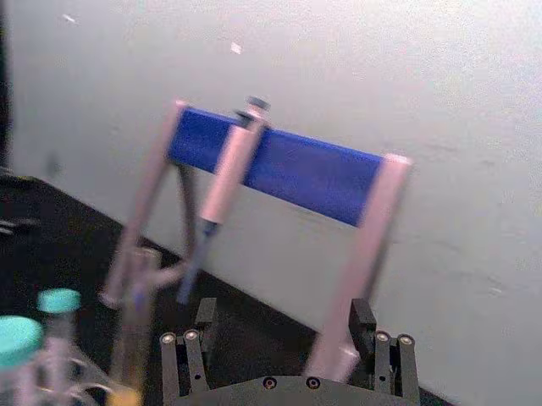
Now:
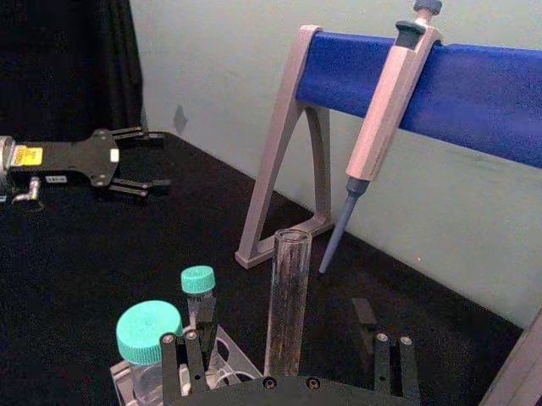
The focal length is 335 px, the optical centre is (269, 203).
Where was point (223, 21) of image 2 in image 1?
[108, 81]
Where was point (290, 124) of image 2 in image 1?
[161, 177]
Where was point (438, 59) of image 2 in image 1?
[268, 139]
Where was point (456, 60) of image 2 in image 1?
[280, 142]
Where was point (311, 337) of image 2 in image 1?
hidden
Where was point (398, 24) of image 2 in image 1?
[237, 112]
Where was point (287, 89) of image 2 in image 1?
[160, 147]
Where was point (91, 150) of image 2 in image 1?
out of view
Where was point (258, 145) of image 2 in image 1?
[133, 195]
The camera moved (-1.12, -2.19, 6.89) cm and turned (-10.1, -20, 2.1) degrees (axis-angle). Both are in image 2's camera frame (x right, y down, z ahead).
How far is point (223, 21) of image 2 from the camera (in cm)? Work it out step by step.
Same point in image 1: (108, 81)
Lens distortion: small
Corrected for the turn = (108, 81) rotated by (10.1, 20, -2.1) degrees = (224, 29)
Parallax in y = 29 - 21 = 8 px, too small to triangulate
Estimated depth: about 58.7 cm
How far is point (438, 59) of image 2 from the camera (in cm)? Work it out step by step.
Same point in image 1: (268, 139)
Lens distortion: small
Corrected for the turn = (268, 139) rotated by (10.1, 20, -2.1) degrees = (389, 66)
Parallax in x = 389 - 438 = -49 px
Pixels from centre = 389 - 269 = 120 px
Depth = (focal length * move right - pixels from centre * move ahead) / parallax = (335 * (-1.12) - 120 * 6.89) / (-49) = (-375.2 - 826.8) / (-49) = -1202 / (-49) = 24.5 cm
